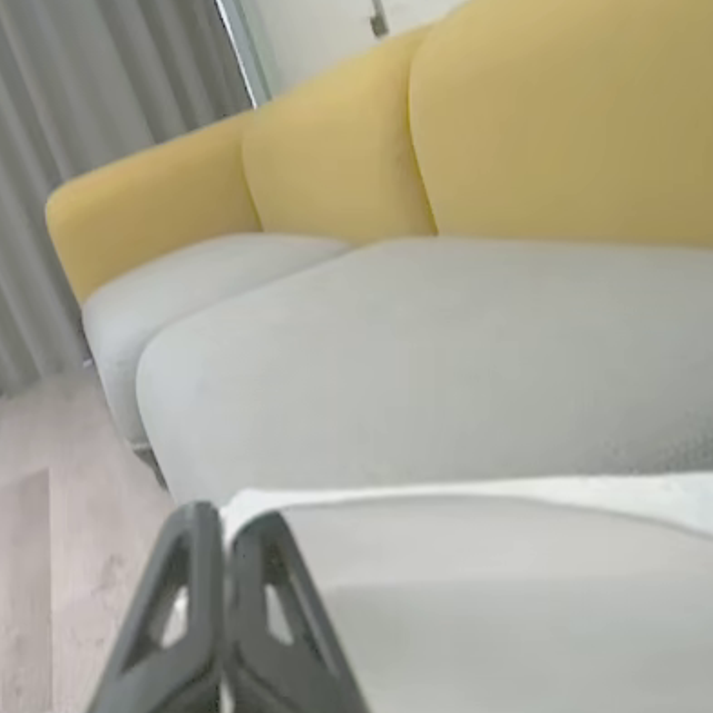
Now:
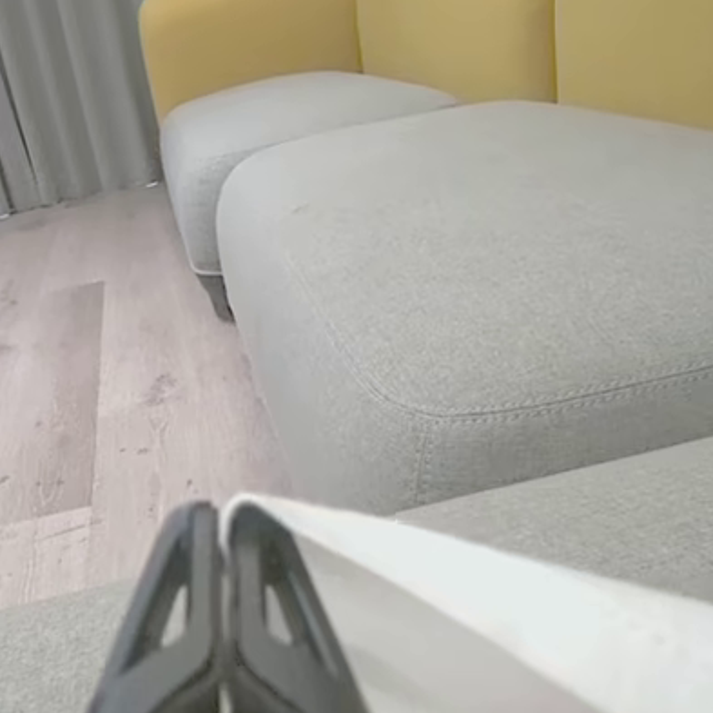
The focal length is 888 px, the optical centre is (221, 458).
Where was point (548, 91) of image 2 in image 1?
[428, 226]
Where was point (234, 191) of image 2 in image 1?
[151, 367]
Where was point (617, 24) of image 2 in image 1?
[473, 156]
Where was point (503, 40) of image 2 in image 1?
[377, 185]
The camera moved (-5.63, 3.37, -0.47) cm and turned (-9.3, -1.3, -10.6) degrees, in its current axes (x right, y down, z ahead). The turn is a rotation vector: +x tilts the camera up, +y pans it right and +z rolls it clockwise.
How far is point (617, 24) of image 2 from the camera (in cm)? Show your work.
Match in image 1: (473, 156)
Lens distortion: too large to triangulate
Depth by eye: about 124.5 cm
